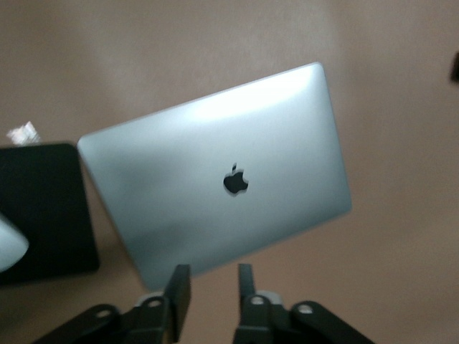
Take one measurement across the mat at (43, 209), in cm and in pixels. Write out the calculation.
Actual size ≈ 16.0 cm
Opposite edges: (37, 145), (50, 279)
Size in the image = √((50 − 37)² + (279 − 145)²) = 135 px
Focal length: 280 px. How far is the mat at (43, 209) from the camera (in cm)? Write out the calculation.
Distance = focal length × actual size / size in the image = 280 × 16.0 / 135 = 33.2 cm
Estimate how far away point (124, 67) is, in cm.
30.2
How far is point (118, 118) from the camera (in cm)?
31.1
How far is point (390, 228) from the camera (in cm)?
43.0
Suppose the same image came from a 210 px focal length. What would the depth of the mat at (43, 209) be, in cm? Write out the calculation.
Distance = focal length × actual size / size in the image = 210 × 16.0 / 135 = 24.9 cm
